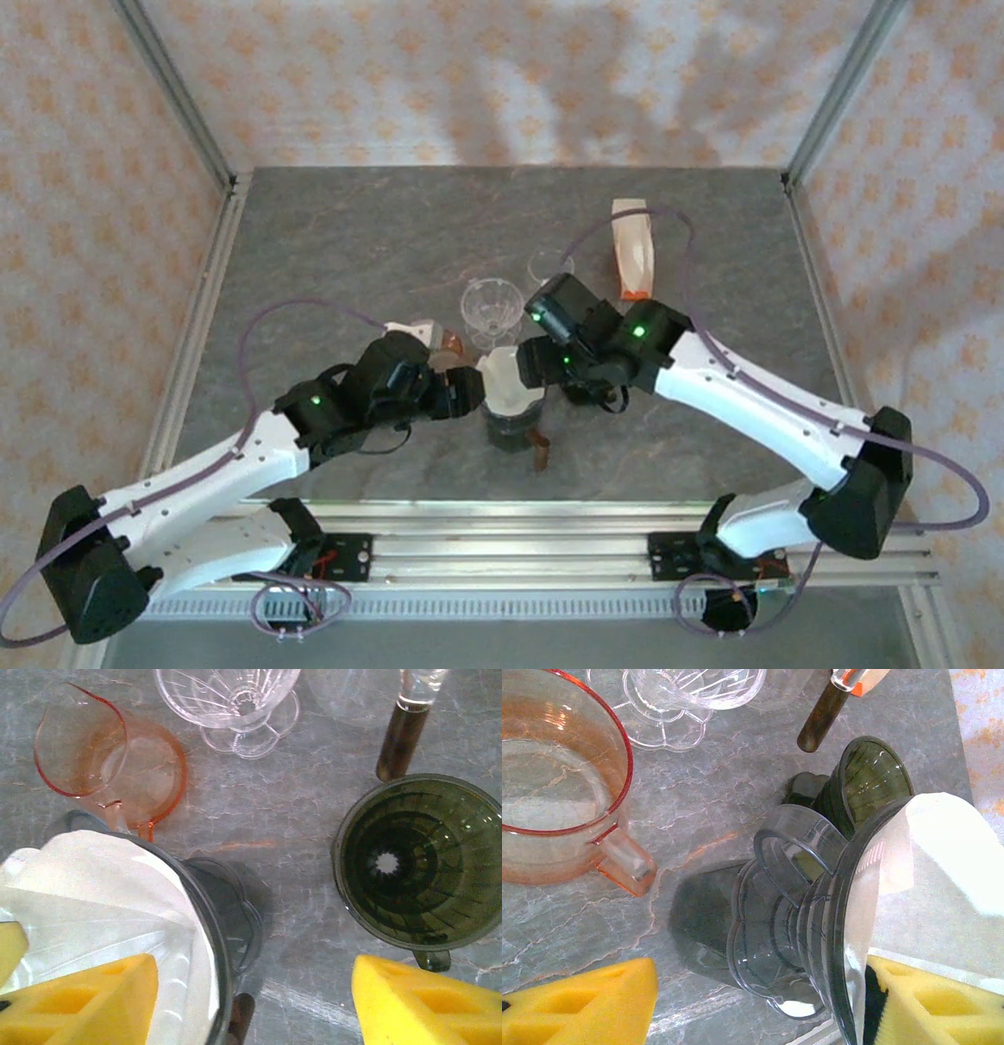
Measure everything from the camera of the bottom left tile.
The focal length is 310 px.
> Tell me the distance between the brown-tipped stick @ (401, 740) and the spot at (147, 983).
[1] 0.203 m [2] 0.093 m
1
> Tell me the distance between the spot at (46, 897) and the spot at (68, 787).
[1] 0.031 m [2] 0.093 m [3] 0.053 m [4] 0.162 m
4
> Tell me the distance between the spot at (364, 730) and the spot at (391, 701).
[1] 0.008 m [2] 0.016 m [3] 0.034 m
3
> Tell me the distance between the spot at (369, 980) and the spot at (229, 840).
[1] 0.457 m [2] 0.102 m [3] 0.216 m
3
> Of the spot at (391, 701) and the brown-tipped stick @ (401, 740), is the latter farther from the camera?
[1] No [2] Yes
1
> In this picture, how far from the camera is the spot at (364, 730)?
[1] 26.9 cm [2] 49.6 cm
1
